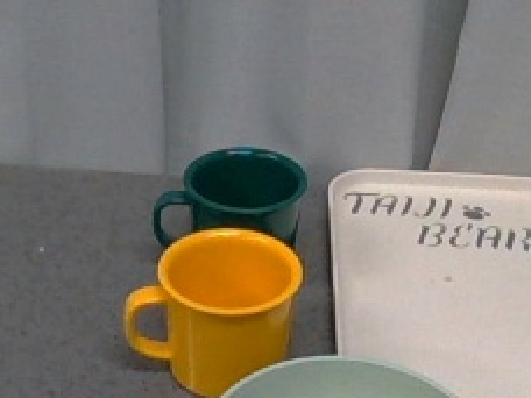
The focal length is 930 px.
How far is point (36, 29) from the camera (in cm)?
66.5
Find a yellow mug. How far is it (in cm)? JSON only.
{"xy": [227, 287], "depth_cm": 53.0}
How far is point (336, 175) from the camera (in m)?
0.72
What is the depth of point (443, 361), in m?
0.55
